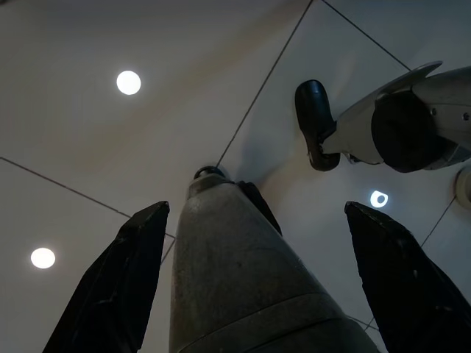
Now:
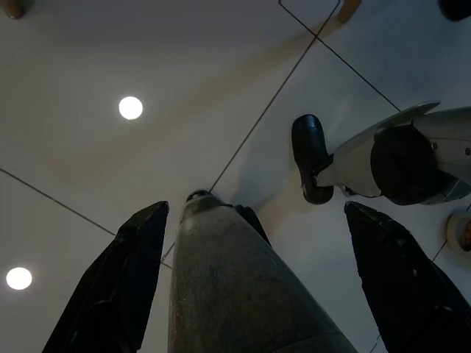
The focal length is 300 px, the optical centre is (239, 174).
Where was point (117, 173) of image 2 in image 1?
[123, 153]
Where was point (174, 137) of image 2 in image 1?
[177, 113]
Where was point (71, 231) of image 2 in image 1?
[85, 212]
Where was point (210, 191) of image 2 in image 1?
[217, 166]
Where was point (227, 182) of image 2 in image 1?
[233, 154]
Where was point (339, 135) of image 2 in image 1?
[344, 99]
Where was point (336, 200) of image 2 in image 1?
[342, 166]
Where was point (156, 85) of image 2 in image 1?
[153, 60]
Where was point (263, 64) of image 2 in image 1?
[261, 28]
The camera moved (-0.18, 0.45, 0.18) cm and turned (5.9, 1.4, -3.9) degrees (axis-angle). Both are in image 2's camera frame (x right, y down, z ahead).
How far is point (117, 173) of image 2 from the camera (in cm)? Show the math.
In image 1: (123, 153)
Lens distortion: small
Without the rotation = (123, 153) rotated by (-5.9, -1.4, 3.9) degrees = (116, 176)
Shift in y = 176 - 173 = 3 px, too small to triangulate
Estimated depth ≈ 59.6 cm
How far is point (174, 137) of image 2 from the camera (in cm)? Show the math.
In image 1: (177, 113)
Lens distortion: small
Without the rotation = (177, 113) rotated by (-5.9, -1.4, 3.9) degrees = (174, 140)
Shift in y = 140 - 137 = 3 px, too small to triangulate
Estimated depth ≈ 60.3 cm
